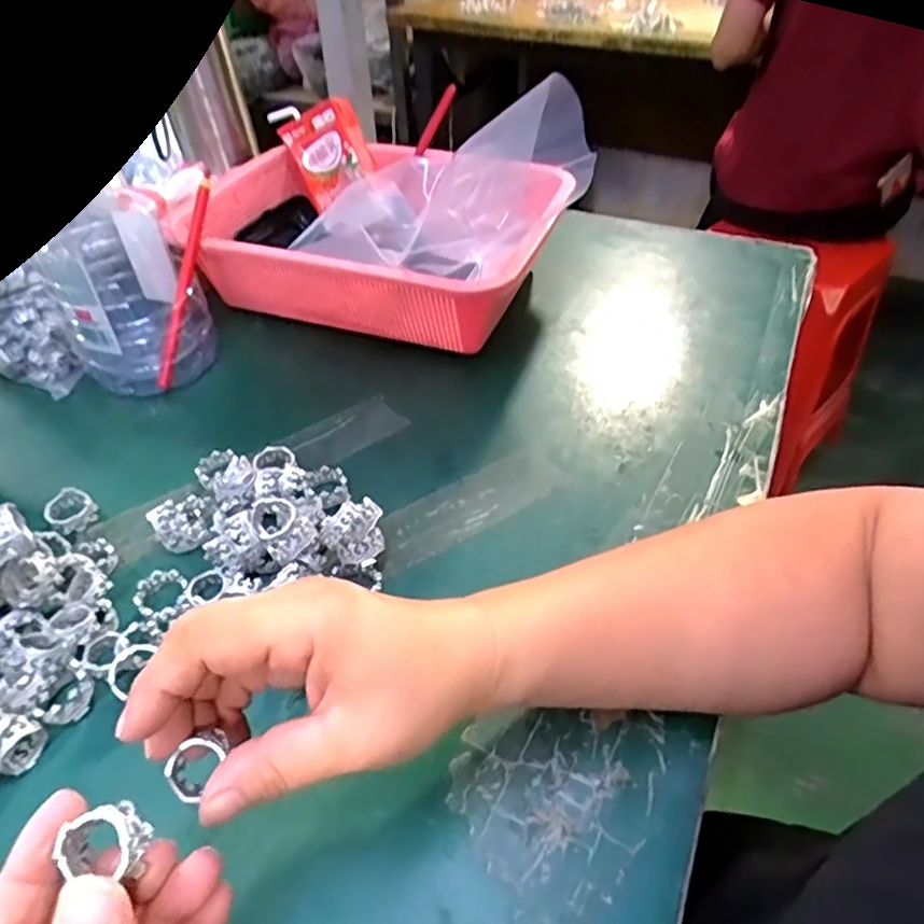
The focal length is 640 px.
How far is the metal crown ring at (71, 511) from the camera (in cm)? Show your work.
Opposite edges: (52, 529), (89, 495)
Physical size across the view ≈ 3.1 cm
Size in the image = √((89 - 52)² + (529 - 495)²) = 50 px
Depth = focal length × physical size / size in the image = 640 × 3.1 / 50 = 39.7 cm
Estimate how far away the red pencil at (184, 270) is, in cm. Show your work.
Opposite edges: (207, 175), (162, 391)
Physical size across the view ≈ 16.6 cm
Size in the image = √((207 - 162)² + (391 - 175)²) = 221 px
Depth = focal length × physical size / size in the image = 640 × 16.6 / 221 = 48.1 cm
